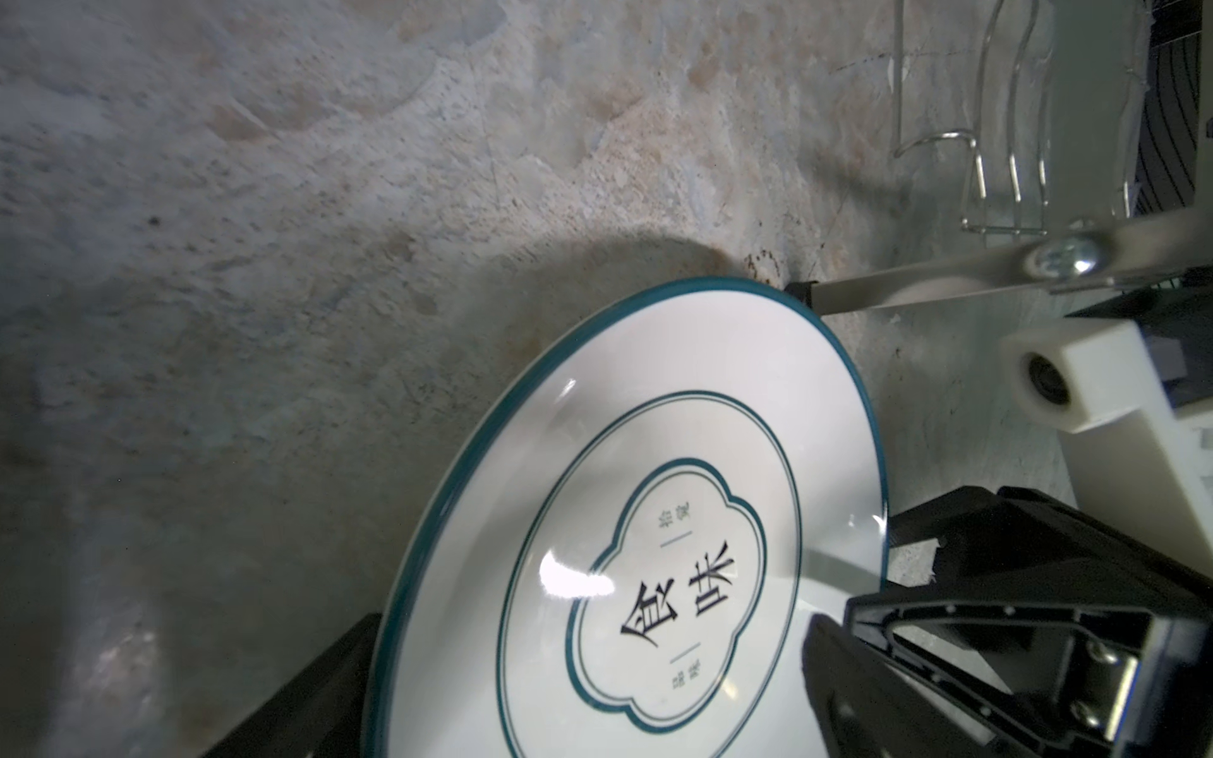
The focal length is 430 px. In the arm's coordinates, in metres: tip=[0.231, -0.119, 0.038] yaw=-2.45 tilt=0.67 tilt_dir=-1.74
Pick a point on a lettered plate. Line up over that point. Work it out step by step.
Lettered plate: at (654, 514)
Where the gripper would land: (551, 590)
Offset right in the picture ≈ 0.037 m
Offset up in the picture ≈ 0.012 m
Picture right, in the arm's axes = (cos(yaw), sin(yaw)) = (cos(-2.45), sin(-2.45)) = (-0.770, -0.638)
Picture up, in the arm's axes = (-sin(yaw), cos(yaw)) = (0.638, -0.770)
Move = offset right × picture right + offset up × picture up = 0.037 × (-0.770, -0.638) + 0.012 × (0.638, -0.770) = (-0.021, -0.033) m
Target = tip + move = (0.231, -0.119) + (-0.021, -0.033) = (0.210, -0.152) m
Distance to move = √((-0.021)² + (-0.033)²) = 0.039 m
Lined up to begin with (within 0.02 m)? 0.039 ≥ 0.02, so no
